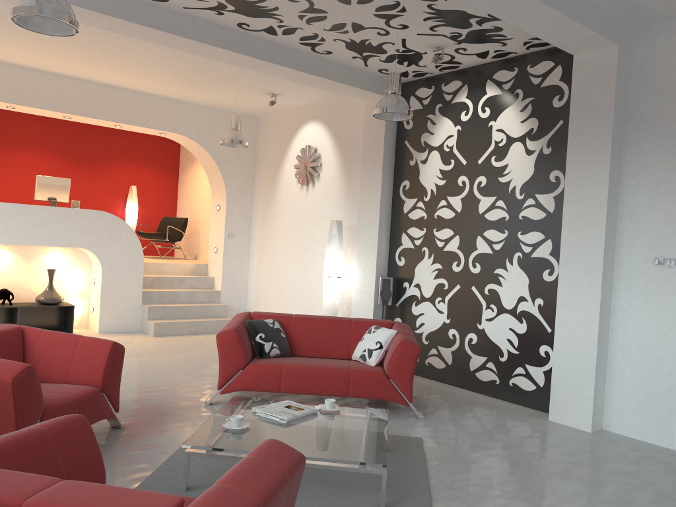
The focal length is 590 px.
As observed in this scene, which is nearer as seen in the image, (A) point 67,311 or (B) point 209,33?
(B) point 209,33

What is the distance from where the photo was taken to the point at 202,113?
914 cm

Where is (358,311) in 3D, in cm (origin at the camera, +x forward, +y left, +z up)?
(736, -26, -73)

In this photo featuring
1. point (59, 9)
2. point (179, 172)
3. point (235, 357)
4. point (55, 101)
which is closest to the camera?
point (59, 9)

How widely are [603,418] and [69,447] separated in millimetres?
4449

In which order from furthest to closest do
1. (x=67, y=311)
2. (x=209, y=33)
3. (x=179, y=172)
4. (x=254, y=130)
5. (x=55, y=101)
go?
(x=179, y=172) > (x=254, y=130) > (x=67, y=311) > (x=55, y=101) > (x=209, y=33)

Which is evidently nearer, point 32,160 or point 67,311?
point 67,311

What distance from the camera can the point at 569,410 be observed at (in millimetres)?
5165

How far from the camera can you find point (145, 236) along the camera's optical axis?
1071 centimetres

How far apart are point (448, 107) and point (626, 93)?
1996 millimetres

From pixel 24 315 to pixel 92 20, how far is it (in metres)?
4.67

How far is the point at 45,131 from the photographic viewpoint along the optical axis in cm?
1047

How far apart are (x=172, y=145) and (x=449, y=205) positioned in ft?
24.0

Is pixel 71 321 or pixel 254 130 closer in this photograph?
pixel 71 321

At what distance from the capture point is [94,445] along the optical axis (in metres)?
2.49

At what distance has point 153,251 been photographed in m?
11.8

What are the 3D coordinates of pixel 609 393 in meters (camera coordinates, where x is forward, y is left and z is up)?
(5.10, -2.37, -1.22)

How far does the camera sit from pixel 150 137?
11.7 meters

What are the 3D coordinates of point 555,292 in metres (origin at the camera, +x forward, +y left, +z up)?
(5.53, -2.05, -0.37)

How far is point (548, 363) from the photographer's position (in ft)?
18.2

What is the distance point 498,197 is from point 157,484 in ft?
13.9

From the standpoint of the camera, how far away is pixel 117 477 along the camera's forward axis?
350cm

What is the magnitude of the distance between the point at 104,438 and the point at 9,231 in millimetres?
4533
